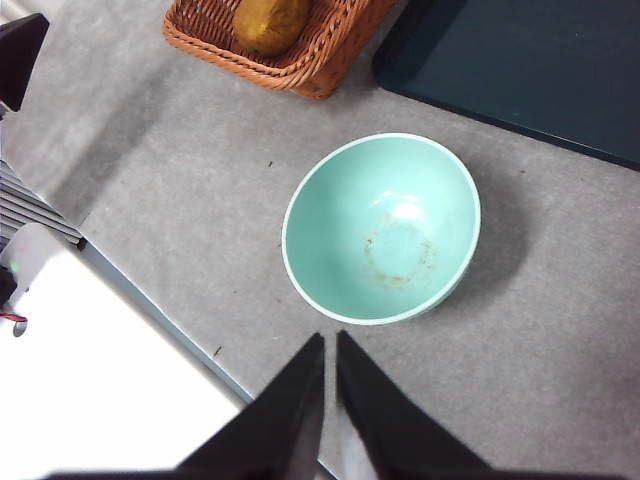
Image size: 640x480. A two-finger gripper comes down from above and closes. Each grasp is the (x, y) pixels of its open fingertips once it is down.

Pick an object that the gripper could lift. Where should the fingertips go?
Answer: [[378, 266], [519, 234]]

